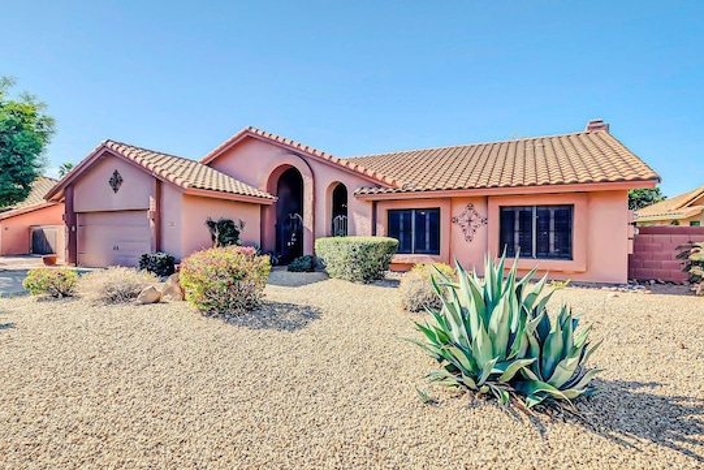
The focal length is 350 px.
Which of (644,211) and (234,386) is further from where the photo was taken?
(644,211)

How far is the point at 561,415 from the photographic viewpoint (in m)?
3.79

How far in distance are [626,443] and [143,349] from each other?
610 cm

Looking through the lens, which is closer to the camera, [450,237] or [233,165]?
[450,237]

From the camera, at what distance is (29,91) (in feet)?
54.5

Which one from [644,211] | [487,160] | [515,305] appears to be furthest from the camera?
[644,211]

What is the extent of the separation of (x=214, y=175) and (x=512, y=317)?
1529 centimetres

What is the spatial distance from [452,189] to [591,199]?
4.39m

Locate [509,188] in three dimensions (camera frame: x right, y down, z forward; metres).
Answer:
(5.37, -1.60, 12.25)

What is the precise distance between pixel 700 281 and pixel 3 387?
621 inches

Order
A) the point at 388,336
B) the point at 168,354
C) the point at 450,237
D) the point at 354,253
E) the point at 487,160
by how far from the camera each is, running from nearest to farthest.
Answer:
the point at 168,354, the point at 388,336, the point at 354,253, the point at 450,237, the point at 487,160

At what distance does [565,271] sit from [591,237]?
4.48 ft

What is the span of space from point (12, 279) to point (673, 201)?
4201cm

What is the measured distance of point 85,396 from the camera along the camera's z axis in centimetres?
388

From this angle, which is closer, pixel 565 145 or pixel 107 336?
pixel 107 336

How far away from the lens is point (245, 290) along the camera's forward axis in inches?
281

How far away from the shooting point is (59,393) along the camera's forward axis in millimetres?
3912

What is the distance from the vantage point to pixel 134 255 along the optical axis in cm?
1440

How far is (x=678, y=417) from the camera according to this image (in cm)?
391

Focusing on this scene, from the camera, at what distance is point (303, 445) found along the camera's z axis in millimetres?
3231

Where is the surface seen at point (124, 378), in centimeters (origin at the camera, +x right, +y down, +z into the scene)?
(-298, 187, 433)

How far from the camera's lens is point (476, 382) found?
13.7 ft

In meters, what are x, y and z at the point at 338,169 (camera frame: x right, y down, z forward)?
(-0.62, -2.83, 15.07)
